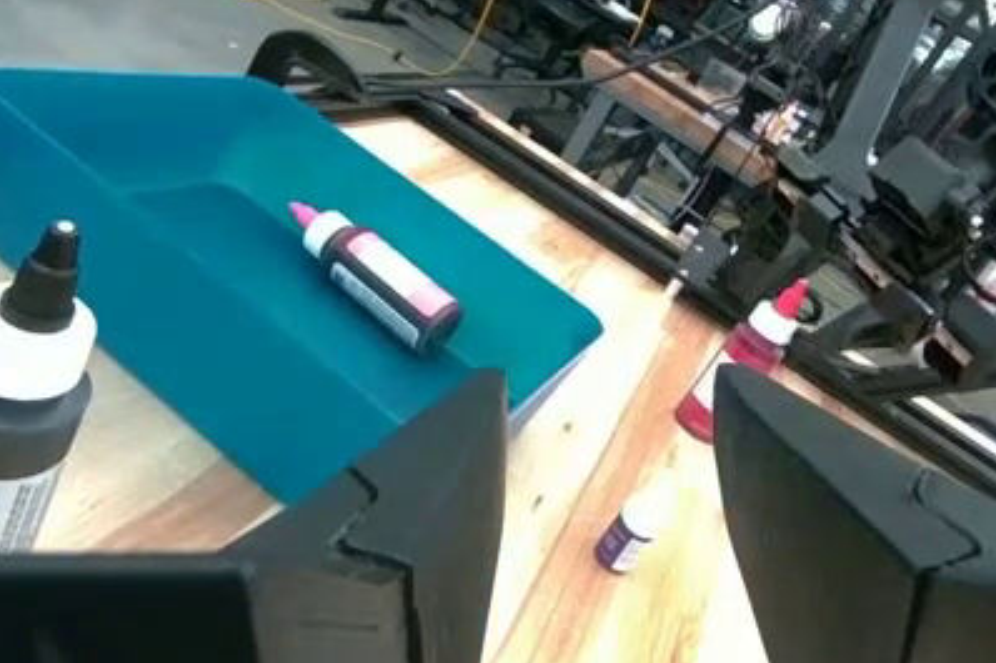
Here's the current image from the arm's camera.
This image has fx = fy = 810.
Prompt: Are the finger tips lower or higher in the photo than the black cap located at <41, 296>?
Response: The finger tips are lower in the photo.

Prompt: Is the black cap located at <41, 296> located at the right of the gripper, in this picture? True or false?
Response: False

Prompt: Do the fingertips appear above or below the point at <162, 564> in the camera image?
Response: The fingertips appear above the point at <162, 564> in the camera image.

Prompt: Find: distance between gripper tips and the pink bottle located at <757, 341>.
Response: The pink bottle located at <757, 341> is 42.2 cm away.

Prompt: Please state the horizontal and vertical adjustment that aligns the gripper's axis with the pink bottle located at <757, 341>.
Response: In the gripper's frame, pointing the fingers straight at the pink bottle located at <757, 341> calls for a shift of 12.3 cm right and 16.3 cm down.

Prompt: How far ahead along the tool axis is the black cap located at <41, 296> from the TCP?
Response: Estimated 6.7 cm.

